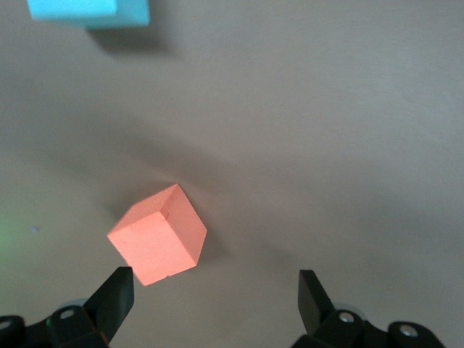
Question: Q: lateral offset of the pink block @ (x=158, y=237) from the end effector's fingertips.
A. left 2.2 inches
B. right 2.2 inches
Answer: A. left 2.2 inches

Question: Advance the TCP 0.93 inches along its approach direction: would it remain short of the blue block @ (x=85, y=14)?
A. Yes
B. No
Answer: A. Yes

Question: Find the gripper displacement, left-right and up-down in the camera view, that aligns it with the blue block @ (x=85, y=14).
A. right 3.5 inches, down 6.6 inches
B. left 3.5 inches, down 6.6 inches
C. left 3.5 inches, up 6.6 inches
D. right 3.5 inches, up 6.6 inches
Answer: C. left 3.5 inches, up 6.6 inches

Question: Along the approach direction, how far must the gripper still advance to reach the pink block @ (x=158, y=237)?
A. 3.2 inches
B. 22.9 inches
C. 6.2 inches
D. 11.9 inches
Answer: A. 3.2 inches

